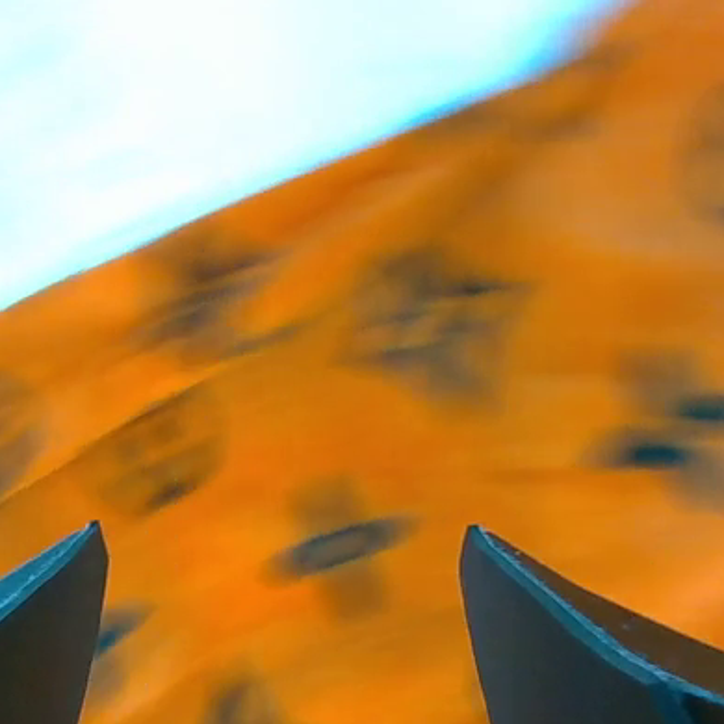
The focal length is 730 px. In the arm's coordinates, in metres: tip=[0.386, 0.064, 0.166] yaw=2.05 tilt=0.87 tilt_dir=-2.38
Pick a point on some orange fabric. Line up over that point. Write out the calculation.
Orange fabric: pixel (572, 316)
Going straight down, the gripper lands at: (403, 483)
Gap right in the picture ≈ 0.064 m
Gap up in the picture ≈ 0.064 m
Picture right, in the arm's axes = (cos(yaw), sin(yaw)) = (cos(2.05), sin(2.05)) = (-0.461, 0.887)
Picture up, in the arm's axes = (-sin(yaw), cos(yaw)) = (-0.887, -0.461)
Move = gap right × picture right + gap up × picture up = 0.064 × (-0.461, 0.887) + 0.064 × (-0.887, -0.461) = (-0.086, 0.027) m
New position = tip + move = (0.386, 0.064) + (-0.086, 0.027) = (0.300, 0.091) m
Distance to move = √((-0.086)² + 0.027²) = 0.090 m
Lined up before the move (within 0.02 m)? 0.090 ≥ 0.02, so no
